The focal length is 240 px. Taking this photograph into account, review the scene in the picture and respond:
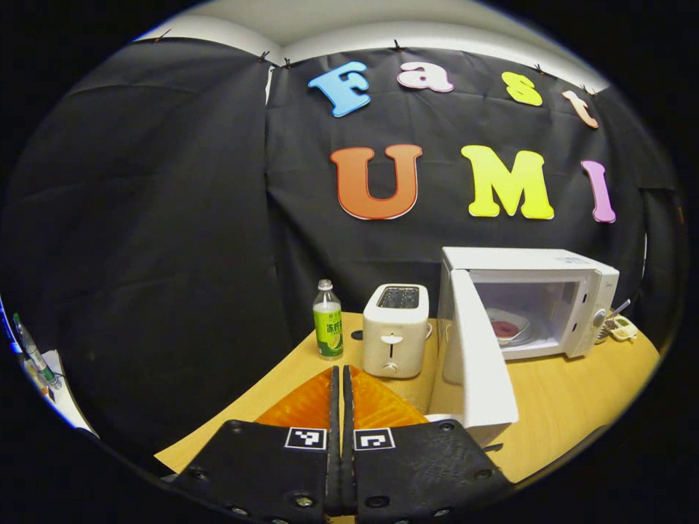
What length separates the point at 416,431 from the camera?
6.1cm

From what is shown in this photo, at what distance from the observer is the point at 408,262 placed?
720 mm

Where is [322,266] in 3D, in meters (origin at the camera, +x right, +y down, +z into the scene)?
(-0.093, 0.018, 0.786)

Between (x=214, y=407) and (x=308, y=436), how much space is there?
0.91 metres

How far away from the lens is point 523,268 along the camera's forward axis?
32.2 cm

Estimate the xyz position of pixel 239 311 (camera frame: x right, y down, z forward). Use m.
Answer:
(-0.367, 0.184, 0.696)

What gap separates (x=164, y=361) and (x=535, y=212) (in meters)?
1.33

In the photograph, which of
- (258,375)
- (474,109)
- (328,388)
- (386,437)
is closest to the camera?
(386,437)

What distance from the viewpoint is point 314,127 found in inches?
28.08

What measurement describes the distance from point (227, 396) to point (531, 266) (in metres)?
1.02

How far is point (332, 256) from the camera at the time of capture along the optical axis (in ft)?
2.50

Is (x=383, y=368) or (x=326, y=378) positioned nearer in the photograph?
(x=326, y=378)

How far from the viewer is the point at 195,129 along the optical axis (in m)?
0.49

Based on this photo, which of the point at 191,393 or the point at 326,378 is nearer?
the point at 326,378

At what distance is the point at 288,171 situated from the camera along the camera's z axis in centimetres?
73.0

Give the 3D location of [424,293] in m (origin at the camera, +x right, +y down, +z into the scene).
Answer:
(0.162, 0.077, 0.477)

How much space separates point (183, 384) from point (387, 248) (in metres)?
0.88

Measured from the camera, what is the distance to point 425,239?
2.315ft

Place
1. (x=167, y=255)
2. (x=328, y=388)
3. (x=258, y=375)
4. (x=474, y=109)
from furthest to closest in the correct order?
(x=258, y=375) → (x=474, y=109) → (x=167, y=255) → (x=328, y=388)

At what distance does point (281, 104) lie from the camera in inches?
27.40

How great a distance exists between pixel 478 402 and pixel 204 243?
0.73m

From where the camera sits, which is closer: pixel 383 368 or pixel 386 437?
pixel 386 437

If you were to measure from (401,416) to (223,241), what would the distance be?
28.01 inches
